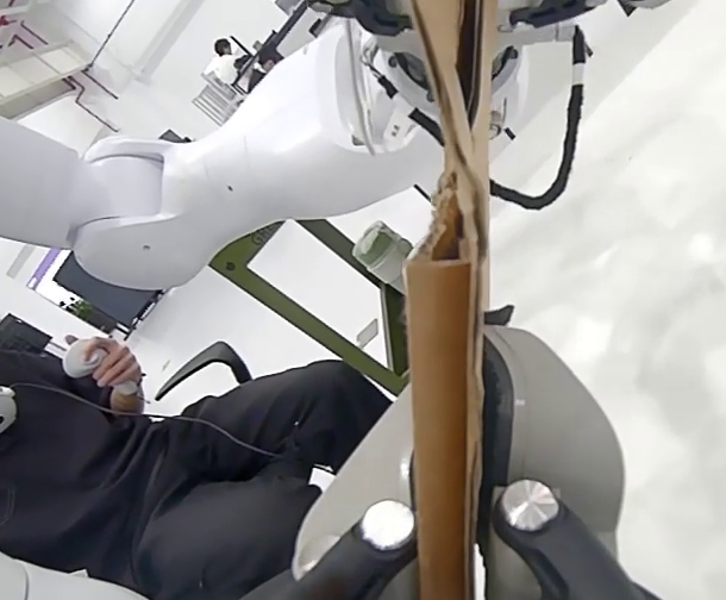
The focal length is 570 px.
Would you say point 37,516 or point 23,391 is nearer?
point 37,516

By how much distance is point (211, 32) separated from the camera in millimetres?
6281

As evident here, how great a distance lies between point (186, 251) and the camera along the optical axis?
1.610ft

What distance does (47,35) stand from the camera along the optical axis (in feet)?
22.009

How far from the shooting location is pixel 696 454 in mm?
250

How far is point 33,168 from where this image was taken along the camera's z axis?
480mm

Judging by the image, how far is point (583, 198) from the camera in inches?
18.56

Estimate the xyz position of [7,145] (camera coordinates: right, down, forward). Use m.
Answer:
(-0.256, -0.108, 0.471)

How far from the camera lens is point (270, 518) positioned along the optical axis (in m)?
0.819

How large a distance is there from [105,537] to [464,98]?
40.74 inches

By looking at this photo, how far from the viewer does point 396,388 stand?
81.0cm

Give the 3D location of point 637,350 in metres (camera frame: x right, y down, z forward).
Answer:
(0.160, 0.030, 0.323)

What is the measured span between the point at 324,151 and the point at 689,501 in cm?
30.4

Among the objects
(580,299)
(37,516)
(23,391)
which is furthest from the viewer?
(23,391)

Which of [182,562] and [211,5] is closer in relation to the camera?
[182,562]

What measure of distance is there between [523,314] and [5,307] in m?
5.098
